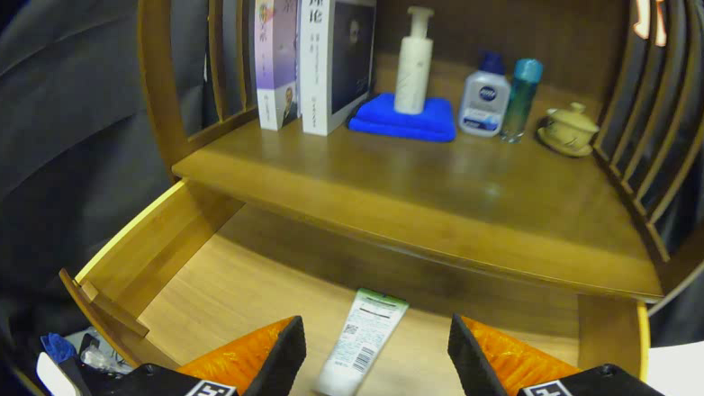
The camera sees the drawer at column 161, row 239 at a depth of 28.5 cm.
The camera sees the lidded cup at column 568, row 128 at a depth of 31.7 cm.
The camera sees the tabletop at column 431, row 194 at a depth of 26.2 cm.
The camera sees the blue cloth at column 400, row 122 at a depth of 35.6 cm.
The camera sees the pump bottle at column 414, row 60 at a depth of 34.4 cm.
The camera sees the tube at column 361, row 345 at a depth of 23.4 cm.
